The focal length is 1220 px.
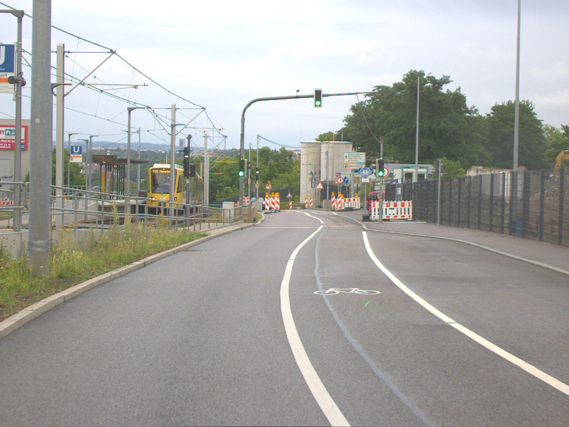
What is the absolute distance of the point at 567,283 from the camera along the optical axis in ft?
66.4

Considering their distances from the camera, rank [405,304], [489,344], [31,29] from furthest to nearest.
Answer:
[31,29], [405,304], [489,344]

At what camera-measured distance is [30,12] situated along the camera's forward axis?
2263 centimetres

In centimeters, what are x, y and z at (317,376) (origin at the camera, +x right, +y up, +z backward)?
(27, -133, -1007)

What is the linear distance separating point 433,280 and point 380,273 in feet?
5.96

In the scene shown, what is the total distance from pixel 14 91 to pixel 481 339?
12954mm

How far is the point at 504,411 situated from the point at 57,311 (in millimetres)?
8235

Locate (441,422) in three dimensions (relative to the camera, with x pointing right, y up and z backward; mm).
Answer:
(1043, -1371, -8096)

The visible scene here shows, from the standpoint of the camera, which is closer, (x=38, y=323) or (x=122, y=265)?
(x=38, y=323)

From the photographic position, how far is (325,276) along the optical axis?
2147cm

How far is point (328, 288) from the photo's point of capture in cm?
1893

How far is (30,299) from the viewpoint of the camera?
52.3 feet

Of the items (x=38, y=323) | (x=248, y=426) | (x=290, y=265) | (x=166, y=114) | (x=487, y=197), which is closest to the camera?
(x=248, y=426)

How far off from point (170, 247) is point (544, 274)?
36.6ft

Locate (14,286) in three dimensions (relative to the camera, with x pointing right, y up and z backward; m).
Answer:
(-3.68, -0.99, -16.53)

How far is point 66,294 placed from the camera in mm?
16880

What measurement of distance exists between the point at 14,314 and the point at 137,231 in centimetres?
1521

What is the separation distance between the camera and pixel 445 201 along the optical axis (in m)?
65.4

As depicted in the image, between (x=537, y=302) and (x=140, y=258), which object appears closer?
(x=537, y=302)

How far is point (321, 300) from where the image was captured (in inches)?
666

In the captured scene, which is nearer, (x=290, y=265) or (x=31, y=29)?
(x=31, y=29)

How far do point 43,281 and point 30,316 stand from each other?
3489mm

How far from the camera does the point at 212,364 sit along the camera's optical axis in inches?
425
